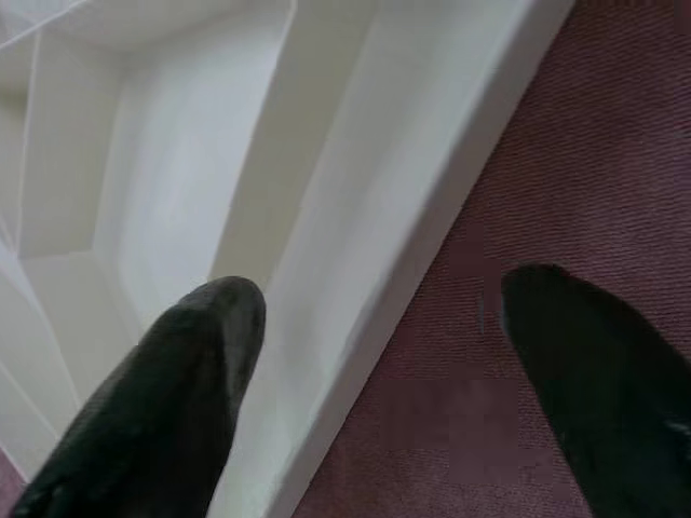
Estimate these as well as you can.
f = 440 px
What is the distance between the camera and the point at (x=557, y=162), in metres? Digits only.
0.108

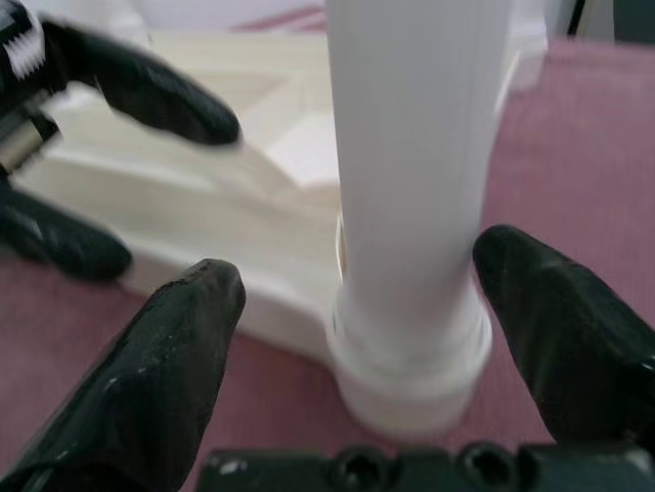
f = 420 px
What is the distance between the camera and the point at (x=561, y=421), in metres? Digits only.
0.071

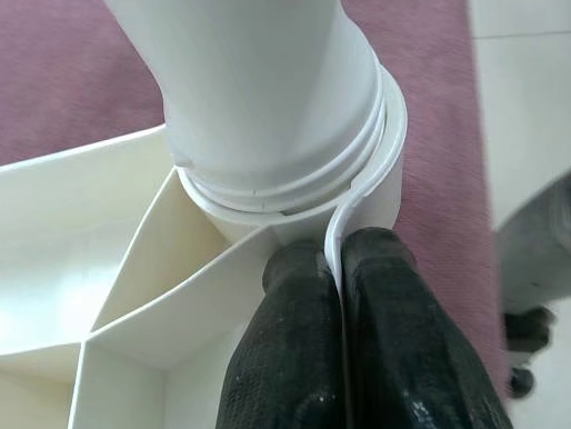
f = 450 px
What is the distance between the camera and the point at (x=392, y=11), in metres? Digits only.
0.238

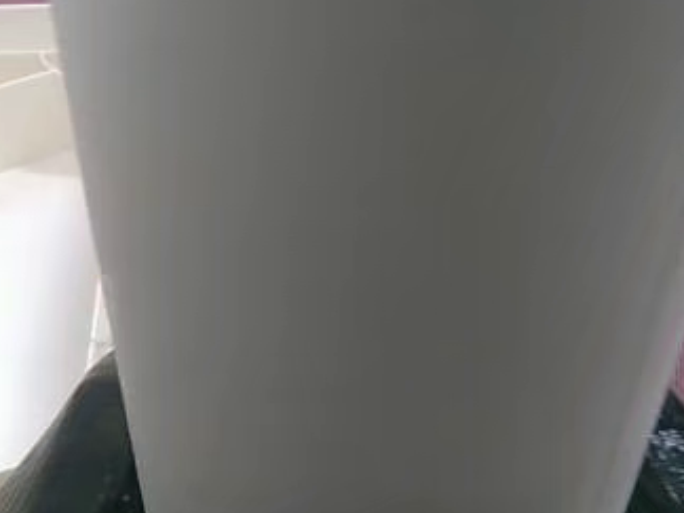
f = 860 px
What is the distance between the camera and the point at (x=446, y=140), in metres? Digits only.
0.052

